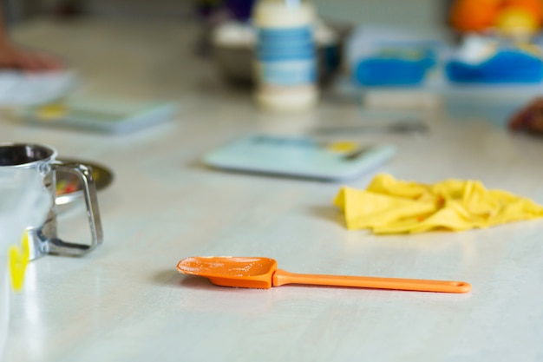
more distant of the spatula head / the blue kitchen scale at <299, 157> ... The blue kitchen scale
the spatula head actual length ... 8.5 centimetres
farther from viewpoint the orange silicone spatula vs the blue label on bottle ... The blue label on bottle
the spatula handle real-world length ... 17.1 centimetres
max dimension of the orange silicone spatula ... 25.7 centimetres
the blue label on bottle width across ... 9.6 centimetres
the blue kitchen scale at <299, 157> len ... 21.6 centimetres
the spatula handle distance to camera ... 110.1 centimetres
